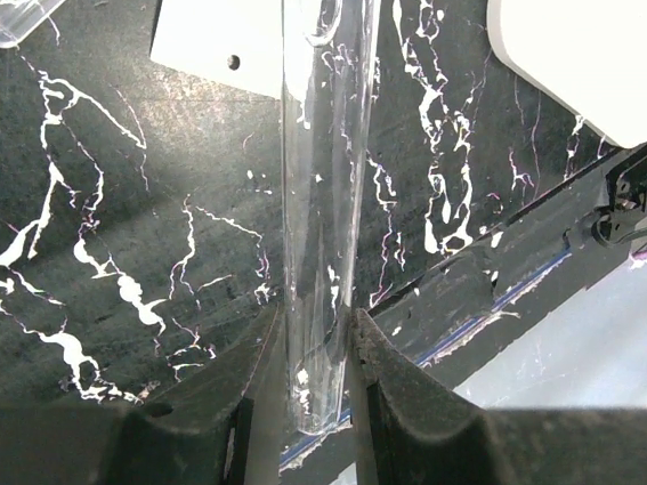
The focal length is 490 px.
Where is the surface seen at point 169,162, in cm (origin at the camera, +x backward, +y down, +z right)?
(-19.5, -3.1, -6.1)

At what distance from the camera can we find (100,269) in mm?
197

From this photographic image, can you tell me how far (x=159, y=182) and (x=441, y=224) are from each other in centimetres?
17.3

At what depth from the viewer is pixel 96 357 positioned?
21.1 cm

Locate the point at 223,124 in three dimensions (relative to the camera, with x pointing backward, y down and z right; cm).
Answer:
(-20.0, -4.8, -4.1)

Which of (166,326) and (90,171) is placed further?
(166,326)

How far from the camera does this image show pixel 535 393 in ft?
1.587

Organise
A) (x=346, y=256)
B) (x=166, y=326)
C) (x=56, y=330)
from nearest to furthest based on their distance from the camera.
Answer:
(x=346, y=256), (x=56, y=330), (x=166, y=326)

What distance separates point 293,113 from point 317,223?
0.092 feet

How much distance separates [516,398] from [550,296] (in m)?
0.113

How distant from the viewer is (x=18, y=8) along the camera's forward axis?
0.150 metres

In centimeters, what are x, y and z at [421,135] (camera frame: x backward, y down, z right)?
(-26.3, -5.7, 5.2)

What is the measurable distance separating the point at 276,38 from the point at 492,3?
0.408ft

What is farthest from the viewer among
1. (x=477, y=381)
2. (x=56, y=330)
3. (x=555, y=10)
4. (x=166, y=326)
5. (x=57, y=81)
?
(x=477, y=381)

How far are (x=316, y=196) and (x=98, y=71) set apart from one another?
102 mm

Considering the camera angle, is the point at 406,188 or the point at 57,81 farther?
the point at 406,188

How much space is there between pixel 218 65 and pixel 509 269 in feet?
0.867

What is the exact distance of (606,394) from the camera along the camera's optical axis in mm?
604

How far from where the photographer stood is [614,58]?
30.4cm

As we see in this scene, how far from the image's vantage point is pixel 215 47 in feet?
0.605

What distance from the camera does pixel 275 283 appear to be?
0.817ft

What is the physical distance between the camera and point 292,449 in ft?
1.014

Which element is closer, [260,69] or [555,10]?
[260,69]
